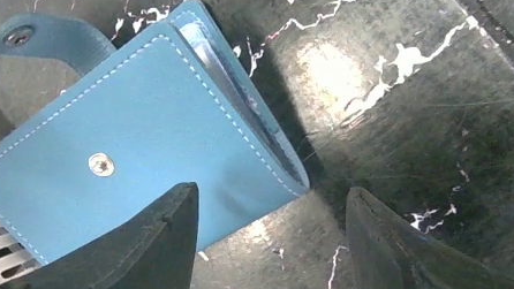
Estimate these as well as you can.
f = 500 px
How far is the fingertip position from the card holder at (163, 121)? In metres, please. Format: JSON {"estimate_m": 0.041}
